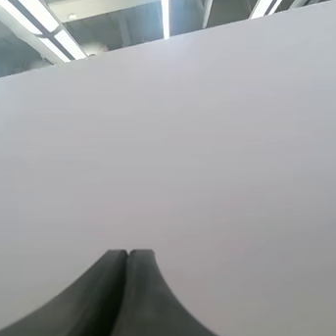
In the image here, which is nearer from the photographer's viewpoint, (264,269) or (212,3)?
(264,269)

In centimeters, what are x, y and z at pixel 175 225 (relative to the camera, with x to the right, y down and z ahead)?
(1.0, 7.0, 46.1)

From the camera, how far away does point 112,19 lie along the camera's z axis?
4.446m

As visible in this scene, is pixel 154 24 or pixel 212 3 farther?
pixel 212 3

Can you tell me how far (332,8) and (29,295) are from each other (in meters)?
0.505

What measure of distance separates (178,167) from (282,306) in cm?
21.6

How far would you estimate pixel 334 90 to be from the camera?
17.67 inches

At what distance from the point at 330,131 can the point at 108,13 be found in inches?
173.52

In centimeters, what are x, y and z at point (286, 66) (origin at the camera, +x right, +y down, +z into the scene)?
(14.0, -12.0, 45.0)

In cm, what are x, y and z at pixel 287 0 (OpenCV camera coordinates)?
(145.1, -203.3, 465.9)

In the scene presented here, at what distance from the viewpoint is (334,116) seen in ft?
1.476

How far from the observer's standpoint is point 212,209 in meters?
0.459

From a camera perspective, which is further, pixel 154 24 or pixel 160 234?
pixel 154 24

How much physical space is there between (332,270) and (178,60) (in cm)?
31.6

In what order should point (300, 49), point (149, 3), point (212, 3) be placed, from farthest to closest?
1. point (212, 3)
2. point (149, 3)
3. point (300, 49)

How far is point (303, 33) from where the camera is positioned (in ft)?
1.471

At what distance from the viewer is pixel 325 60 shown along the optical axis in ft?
1.470

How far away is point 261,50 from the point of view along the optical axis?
0.451m

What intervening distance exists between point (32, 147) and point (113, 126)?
0.104m

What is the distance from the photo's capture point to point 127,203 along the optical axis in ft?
1.521

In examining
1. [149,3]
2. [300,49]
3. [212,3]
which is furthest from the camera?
[212,3]

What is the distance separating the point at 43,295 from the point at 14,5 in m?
2.649

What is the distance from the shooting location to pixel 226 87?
0.454m
